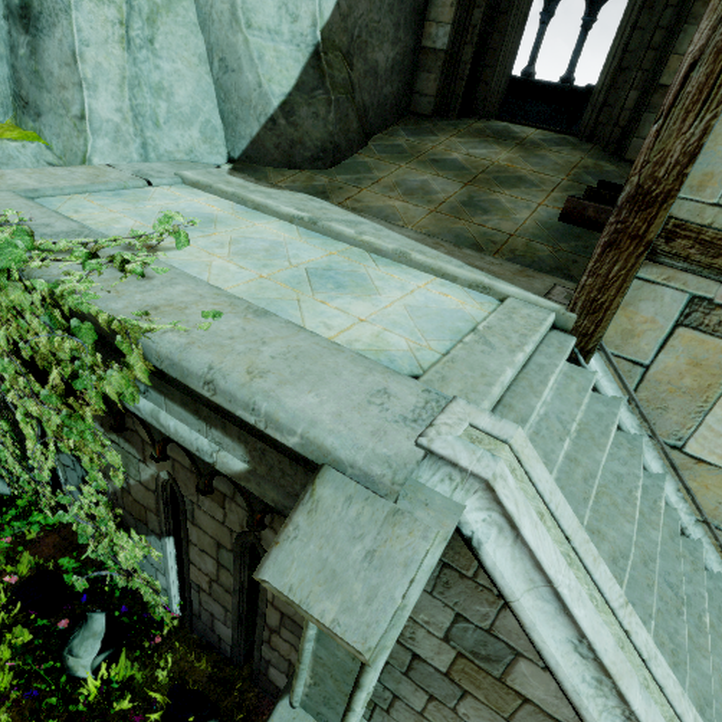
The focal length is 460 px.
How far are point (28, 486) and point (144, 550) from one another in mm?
2722

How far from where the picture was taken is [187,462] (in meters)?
3.59

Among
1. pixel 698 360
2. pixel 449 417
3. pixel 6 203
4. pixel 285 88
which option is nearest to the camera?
pixel 449 417

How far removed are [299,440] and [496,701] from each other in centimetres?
174

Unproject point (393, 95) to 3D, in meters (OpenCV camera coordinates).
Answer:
(0.52, -4.33, 7.86)

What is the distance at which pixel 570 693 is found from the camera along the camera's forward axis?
209 cm

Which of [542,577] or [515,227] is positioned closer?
[542,577]

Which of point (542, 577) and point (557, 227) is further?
point (557, 227)

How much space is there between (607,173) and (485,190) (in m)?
2.02

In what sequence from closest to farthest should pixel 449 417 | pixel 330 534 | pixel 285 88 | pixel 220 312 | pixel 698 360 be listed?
pixel 330 534, pixel 449 417, pixel 220 312, pixel 698 360, pixel 285 88

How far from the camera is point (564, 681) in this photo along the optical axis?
2081mm

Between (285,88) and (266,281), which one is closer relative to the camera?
(266,281)

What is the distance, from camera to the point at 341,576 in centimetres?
191

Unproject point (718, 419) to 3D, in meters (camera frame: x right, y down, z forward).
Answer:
(2.87, 0.48, 3.76)

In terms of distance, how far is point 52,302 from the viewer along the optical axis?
299 centimetres

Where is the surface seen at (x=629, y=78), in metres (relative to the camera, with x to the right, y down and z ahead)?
(3.94, -4.14, 7.18)

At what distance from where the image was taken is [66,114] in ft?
18.7

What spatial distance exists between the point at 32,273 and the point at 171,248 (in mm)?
1154

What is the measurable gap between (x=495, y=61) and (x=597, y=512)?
7752 mm

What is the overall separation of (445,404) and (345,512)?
85cm

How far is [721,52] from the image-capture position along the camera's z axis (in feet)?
9.82

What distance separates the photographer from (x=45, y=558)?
5342mm

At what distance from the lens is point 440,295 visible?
13.4 feet
